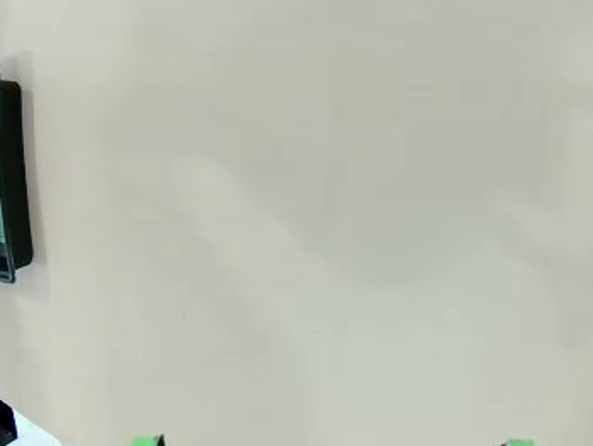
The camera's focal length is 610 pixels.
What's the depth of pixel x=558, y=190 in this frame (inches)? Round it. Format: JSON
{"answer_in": 10}
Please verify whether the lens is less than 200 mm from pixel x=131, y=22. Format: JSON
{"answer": false}
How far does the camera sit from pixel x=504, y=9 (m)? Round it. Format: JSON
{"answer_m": 0.24}
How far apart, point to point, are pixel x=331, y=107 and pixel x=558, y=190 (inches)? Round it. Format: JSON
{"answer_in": 5}
